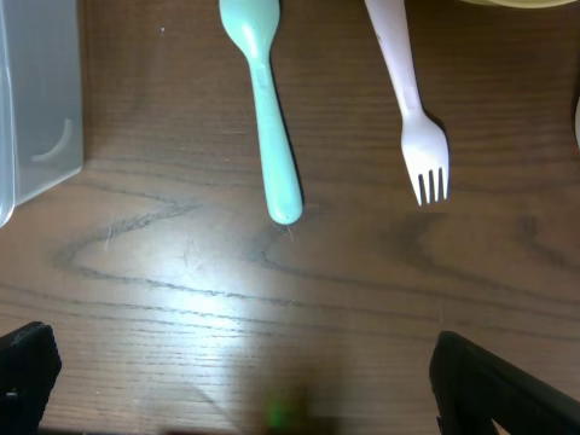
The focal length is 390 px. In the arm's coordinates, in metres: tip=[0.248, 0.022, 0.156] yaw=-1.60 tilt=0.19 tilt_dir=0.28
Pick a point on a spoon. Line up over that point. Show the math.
Spoon: pixel (250, 23)
Spot straight below the gripper: (254, 206)
Offset right in the image ≈ -0.004 m
Offset up in the image ≈ 0.109 m
Image right, in the arm's axes = (cos(yaw), sin(yaw)) = (cos(-1.60), sin(-1.60)) = (-0.029, -1.000)
Image up, in the arm's axes = (-sin(yaw), cos(yaw)) = (1.000, -0.029)
Move = offset right × image right + offset up × image up = -0.004 × (-0.029, -1.000) + 0.109 × (1.000, -0.029) = (0.109, 0.001) m
Goal = tip + move = (0.248, 0.022) + (0.109, 0.001) = (0.357, 0.023) m
Length of the move = √(0.109² + 0.001²) = 0.109 m
Already lined up (within 0.02 m)? 0.109 ≥ 0.02, so no
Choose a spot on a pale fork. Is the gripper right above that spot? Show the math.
Pale fork: pixel (425, 144)
Spot straight below the gripper: (254, 206)
Offset right in the image ≈ 0.101 m
Offset up in the image ≈ 0.042 m
Image right, in the arm's axes = (cos(yaw), sin(yaw)) = (cos(-1.60), sin(-1.60)) = (-0.029, -1.000)
Image up, in the arm's axes = (-sin(yaw), cos(yaw)) = (1.000, -0.029)
Move = offset right × image right + offset up × image up = 0.101 × (-0.029, -1.000) + 0.042 × (1.000, -0.029) = (0.039, -0.102) m
Goal = tip + move = (0.248, 0.022) + (0.039, -0.102) = (0.287, -0.080) m
Length of the move = √(0.039² + (-0.102)²) = 0.109 m
Lined up (within 0.02 m)? 0.109 ≥ 0.02, so no
